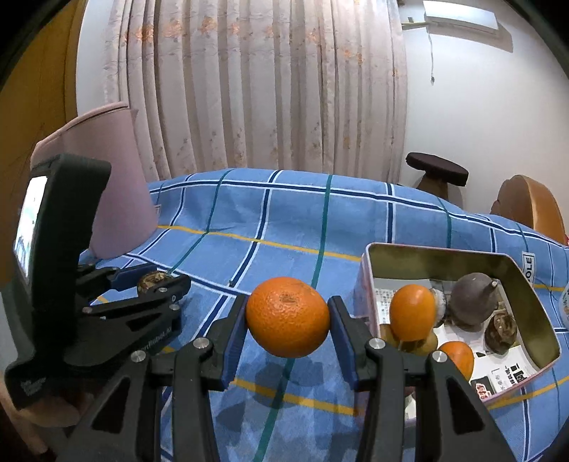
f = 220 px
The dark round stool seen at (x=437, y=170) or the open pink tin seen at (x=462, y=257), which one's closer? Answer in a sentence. Comparing how far the open pink tin seen at (x=462, y=257) and the dark round stool seen at (x=437, y=170) are from the camera, the nearer is the open pink tin.
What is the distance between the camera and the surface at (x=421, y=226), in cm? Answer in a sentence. The surface at (x=421, y=226) lies at roughly 21.8 centimetres from the camera.
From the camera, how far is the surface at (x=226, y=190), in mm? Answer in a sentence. The surface at (x=226, y=190) sits 293 millimetres from the camera.
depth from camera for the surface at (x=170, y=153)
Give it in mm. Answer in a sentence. The surface at (x=170, y=153) sits 770 millimetres from the camera.
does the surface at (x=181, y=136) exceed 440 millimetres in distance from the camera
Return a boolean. true
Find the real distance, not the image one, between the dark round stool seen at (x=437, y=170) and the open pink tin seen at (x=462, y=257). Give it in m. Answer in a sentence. The estimated distance from the open pink tin seen at (x=462, y=257) to the dark round stool seen at (x=437, y=170) is 1.717 metres.
